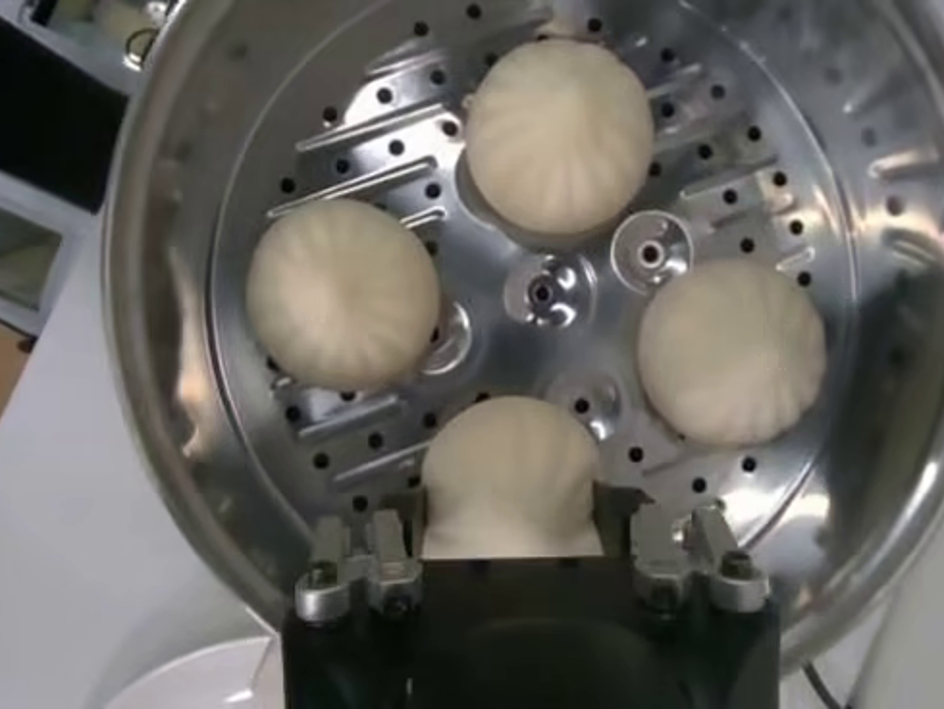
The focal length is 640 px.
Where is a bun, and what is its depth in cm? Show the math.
Location: (511, 476)
Edges: (423, 478), (596, 475)
Size in the image = sqrt((596 - 423)**2 + (478 - 475)**2) = 173 px
Real size ~ 6.4 cm
Distance from the camera = focal length * real size / size in the image = 640 * 6.4 / 173 = 23.7 cm
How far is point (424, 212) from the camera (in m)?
0.275
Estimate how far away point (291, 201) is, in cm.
27.1
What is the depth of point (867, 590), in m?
0.197
